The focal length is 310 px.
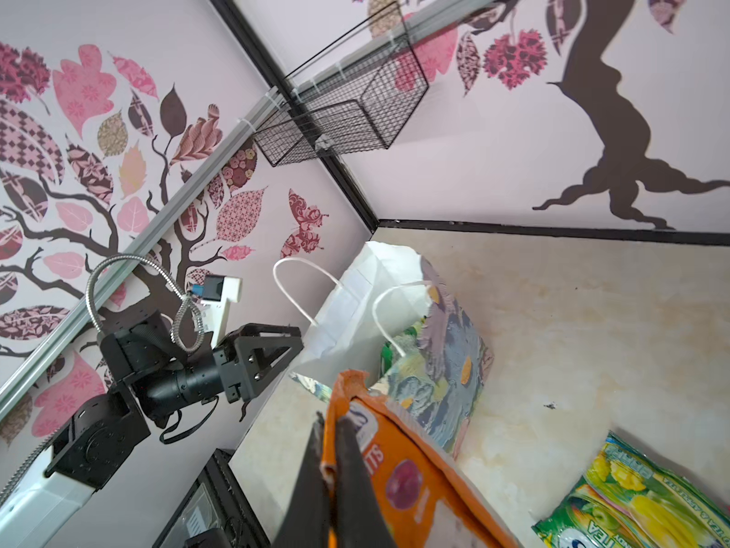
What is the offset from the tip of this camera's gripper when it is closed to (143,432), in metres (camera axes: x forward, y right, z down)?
(0.240, -0.244, 0.125)

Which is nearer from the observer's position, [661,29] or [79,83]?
[661,29]

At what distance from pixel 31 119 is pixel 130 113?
0.147m

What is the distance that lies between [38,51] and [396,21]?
594 mm

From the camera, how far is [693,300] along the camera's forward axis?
46.4 centimetres

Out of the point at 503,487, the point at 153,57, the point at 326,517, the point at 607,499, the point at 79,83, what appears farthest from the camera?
the point at 153,57

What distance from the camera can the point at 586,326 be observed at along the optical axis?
0.508 m

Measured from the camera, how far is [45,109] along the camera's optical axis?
45.3 cm

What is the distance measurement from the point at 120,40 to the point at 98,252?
14.69 inches

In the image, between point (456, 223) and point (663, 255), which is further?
point (456, 223)

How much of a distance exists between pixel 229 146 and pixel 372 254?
42.7 centimetres

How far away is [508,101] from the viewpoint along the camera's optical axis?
1.728ft

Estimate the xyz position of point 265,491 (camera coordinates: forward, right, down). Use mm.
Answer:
(617, -202, 408)

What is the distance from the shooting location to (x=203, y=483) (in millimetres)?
706

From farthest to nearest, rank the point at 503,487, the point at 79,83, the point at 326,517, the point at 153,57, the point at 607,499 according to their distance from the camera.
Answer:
the point at 153,57
the point at 79,83
the point at 503,487
the point at 607,499
the point at 326,517

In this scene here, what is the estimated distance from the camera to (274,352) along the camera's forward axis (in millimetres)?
384

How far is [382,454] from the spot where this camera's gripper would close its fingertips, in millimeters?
17

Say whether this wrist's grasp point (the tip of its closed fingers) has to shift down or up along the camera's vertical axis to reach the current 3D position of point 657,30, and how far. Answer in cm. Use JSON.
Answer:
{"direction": "up", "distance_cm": 31.2}

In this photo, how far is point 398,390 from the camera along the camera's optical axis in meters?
0.326

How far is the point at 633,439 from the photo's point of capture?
0.413 meters

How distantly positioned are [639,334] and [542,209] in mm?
269

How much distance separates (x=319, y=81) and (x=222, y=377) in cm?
59.0

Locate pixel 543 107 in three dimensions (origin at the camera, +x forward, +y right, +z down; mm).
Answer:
(510, 279, -248)

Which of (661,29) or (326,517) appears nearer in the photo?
(326,517)

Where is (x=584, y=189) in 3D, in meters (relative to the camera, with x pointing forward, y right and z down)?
(0.580, 0.380, -0.140)

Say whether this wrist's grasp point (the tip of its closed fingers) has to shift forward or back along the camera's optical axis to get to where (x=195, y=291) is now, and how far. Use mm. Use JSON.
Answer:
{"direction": "forward", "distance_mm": 282}

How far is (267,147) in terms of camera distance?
704 mm
